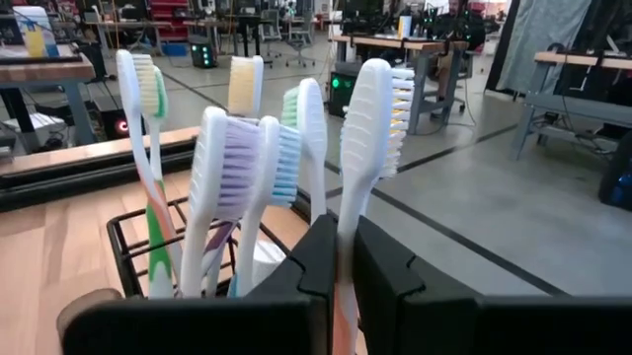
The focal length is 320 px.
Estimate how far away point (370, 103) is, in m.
0.086
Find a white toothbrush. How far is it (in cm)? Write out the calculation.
Pixel: (227, 146)
Edges: (188, 200), (245, 209)
Size in the image = sqrt((245 - 188)**2 + (209 - 200)**2) = 58 px
Actual size ~ 1.6 cm
Distance from the camera = focal length * actual size / size in the image = 320 * 1.6 / 58 = 8.8 cm
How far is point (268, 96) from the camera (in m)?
4.029
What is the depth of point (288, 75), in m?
5.028
